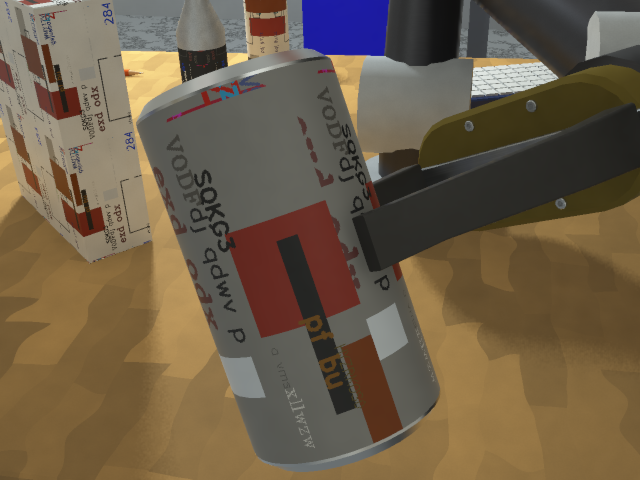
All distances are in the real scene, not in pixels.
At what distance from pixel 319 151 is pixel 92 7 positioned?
389 millimetres

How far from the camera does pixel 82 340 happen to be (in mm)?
516

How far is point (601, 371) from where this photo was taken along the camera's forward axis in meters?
0.47

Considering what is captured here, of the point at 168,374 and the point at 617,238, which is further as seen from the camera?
the point at 617,238

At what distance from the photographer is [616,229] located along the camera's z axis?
2.076 ft

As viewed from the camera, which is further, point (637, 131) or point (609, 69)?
point (609, 69)

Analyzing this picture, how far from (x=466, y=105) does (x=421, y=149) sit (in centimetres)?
25.5

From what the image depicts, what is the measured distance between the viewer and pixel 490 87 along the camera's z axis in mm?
929

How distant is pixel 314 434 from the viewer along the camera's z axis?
0.21 m

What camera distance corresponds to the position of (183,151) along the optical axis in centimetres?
20.6

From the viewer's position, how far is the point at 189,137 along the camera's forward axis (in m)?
0.20

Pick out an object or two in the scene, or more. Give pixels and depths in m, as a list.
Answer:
- can (289, 260): 0.205 m

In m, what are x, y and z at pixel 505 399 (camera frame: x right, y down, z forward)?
(0.116, 0.100, 0.451)

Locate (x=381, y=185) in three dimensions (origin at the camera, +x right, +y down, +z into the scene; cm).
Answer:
(2.8, -2.5, 32.9)

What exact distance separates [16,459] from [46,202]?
0.30 meters

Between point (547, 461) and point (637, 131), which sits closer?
point (637, 131)

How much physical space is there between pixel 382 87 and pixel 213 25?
11.51 inches

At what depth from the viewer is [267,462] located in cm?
22.6
